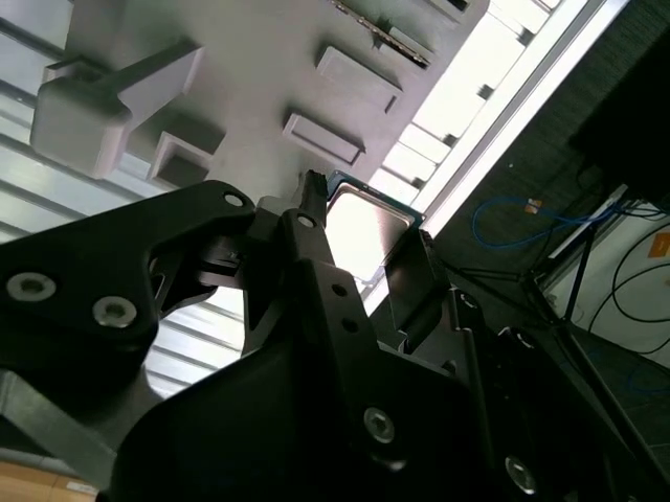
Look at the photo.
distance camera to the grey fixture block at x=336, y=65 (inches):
10.2
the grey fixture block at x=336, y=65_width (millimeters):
17
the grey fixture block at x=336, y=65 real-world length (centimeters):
5.5
